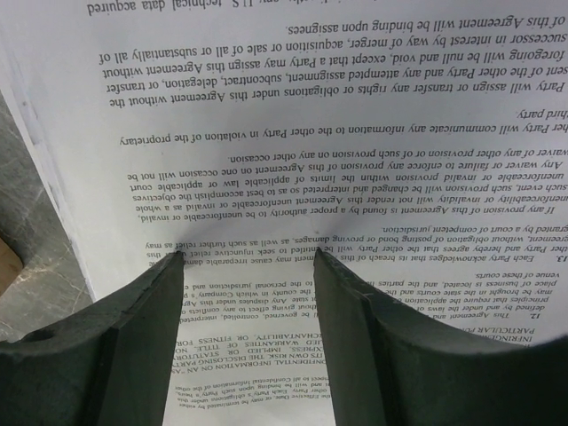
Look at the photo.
| Distance (the spot at pixel x=175, y=91, the spot at pixel x=561, y=313) (cm) | 18 |
| camera-to-spot at pixel x=86, y=239 distance (cm) | 14 |
| estimated depth of the spot at pixel x=351, y=292 (cm) | 10 |
| the spot at pixel x=36, y=281 depth (from camera) (cm) | 15 |
| the spot at pixel x=561, y=313 z-depth (cm) | 17 |
| the spot at pixel x=281, y=111 camera depth (cm) | 12 |
| dist the spot at pixel x=281, y=111 to the spot at pixel x=351, y=292 (cm) | 6 |
| farthest of the spot at pixel x=273, y=394 and the spot at pixel x=175, y=91 | spot at pixel x=273, y=394 |
